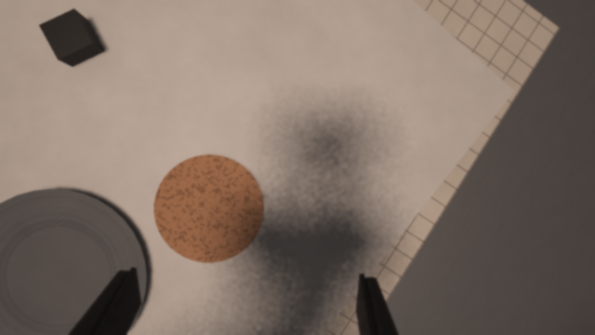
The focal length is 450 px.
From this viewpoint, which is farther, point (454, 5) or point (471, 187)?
point (471, 187)

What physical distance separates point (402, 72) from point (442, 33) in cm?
5.2

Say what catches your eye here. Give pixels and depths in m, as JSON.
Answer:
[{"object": "cube", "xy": [72, 38], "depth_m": 0.351}, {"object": "plate", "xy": [59, 259], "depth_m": 0.380}, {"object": "coaster", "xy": [208, 208], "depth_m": 0.391}]

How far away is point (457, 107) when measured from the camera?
1.363 feet

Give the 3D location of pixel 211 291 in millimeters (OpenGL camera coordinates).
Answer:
(-75, -109, -398)

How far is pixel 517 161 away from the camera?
1.28m

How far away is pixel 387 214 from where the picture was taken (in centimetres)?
41.2

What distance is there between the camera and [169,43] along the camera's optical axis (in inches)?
15.25

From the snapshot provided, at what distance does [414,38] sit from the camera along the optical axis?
0.41 meters

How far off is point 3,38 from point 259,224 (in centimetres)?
26.2

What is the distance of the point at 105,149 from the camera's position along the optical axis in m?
0.39

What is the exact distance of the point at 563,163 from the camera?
4.265 feet

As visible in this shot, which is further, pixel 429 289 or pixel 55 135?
pixel 429 289

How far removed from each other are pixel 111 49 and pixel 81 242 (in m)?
0.16

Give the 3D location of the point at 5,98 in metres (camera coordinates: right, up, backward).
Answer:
(-0.242, 0.057, -0.375)

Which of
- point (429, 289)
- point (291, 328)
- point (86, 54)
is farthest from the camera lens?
point (429, 289)

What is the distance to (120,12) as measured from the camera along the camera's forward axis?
0.38 metres

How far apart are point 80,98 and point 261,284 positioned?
0.728 ft
